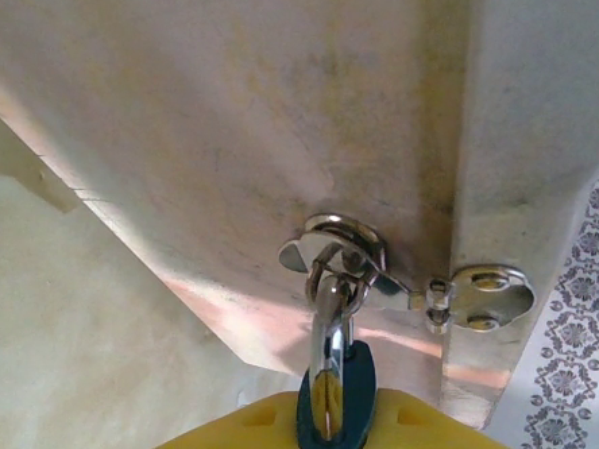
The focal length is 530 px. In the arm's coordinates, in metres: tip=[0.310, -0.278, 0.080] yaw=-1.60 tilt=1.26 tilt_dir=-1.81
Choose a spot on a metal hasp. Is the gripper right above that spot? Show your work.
Metal hasp: pixel (340, 250)
Going straight down, the gripper lands at: (40, 332)
Offset right in the image ≈ 0.002 m
Offset up in the image ≈ 0.039 m
Image right, in the arm's axes = (cos(yaw), sin(yaw)) = (cos(-1.60), sin(-1.60)) = (-0.029, -1.000)
Image up, in the arm's axes = (-sin(yaw), cos(yaw)) = (1.000, -0.029)
Move = offset right · image right + offset up · image up = 0.002 · (-0.029, -1.000) + 0.039 · (1.000, -0.029) = (0.039, -0.003) m
New position = tip + move = (0.310, -0.278) + (0.039, -0.003) = (0.349, -0.281) m
Distance to move = √(0.039² + (-0.003)²) = 0.039 m
Lined up (within 0.02 m)? 0.039 ≥ 0.02, so no
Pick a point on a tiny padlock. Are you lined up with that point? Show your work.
Tiny padlock: pixel (340, 376)
Going straight down, the gripper lands at: (40, 332)
Offset right in the image ≈ -0.008 m (measured in the arm's xy plane; from this camera angle, the point appears right of the landing spot)
Offset up in the image ≈ 0.025 m (measured in the arm's xy plane; from this camera angle, the point appears below the landing spot)
Image right, in the arm's axes = (cos(yaw), sin(yaw)) = (cos(-1.60), sin(-1.60)) = (-0.029, -1.000)
Image up, in the arm's axes = (-sin(yaw), cos(yaw)) = (1.000, -0.029)
Move = offset right · image right + offset up · image up = -0.008 · (-0.029, -1.000) + 0.025 · (1.000, -0.029) = (0.025, 0.007) m
New position = tip + move = (0.310, -0.278) + (0.025, 0.007) = (0.335, -0.271) m
Distance to move = √(0.025² + 0.007²) = 0.026 m
Lined up (within 0.02 m)? 0.026 ≥ 0.02, so no
